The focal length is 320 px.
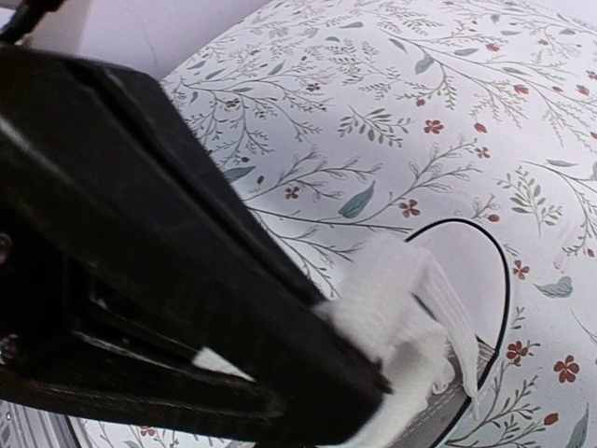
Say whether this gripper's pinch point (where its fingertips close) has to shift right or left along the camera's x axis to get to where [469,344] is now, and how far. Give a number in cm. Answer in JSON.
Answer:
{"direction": "right", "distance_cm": 7.0}

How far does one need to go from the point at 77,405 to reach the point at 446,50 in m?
0.37

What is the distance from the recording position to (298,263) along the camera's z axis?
0.681 ft

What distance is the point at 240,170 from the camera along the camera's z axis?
10.51 inches

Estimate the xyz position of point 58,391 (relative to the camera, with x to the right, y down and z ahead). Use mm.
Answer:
(-41, 29, 38)

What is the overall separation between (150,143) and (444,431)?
0.503ft

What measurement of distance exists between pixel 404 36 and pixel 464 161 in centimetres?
19.1

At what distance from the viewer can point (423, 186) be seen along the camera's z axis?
20.7 cm

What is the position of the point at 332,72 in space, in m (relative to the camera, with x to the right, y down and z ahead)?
(0.034, -0.154, 0.301)

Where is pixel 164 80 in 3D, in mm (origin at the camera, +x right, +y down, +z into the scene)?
(-205, -214, 420)

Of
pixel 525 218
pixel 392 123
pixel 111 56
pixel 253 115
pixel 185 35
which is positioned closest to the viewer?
pixel 525 218

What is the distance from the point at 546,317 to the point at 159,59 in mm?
609

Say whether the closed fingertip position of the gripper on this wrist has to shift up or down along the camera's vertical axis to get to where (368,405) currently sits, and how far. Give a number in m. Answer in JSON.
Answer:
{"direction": "up", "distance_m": 0.025}

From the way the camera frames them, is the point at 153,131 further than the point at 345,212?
No

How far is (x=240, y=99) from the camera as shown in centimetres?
32.3

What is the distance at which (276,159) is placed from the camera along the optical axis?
0.855 ft

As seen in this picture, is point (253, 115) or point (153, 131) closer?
point (153, 131)

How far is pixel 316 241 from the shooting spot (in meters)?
0.21

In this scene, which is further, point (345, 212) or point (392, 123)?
point (392, 123)

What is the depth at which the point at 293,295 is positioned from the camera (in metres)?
0.04

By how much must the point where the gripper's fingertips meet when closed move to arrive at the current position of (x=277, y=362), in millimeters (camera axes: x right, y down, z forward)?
(-4, -35, -56)

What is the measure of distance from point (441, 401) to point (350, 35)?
37.2 centimetres

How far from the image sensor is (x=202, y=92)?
0.36m

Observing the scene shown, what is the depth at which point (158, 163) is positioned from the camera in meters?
0.04

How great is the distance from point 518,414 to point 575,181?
164 mm

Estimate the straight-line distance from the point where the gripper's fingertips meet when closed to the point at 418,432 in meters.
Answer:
0.06

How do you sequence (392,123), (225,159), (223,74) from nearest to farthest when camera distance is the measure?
(392,123)
(225,159)
(223,74)
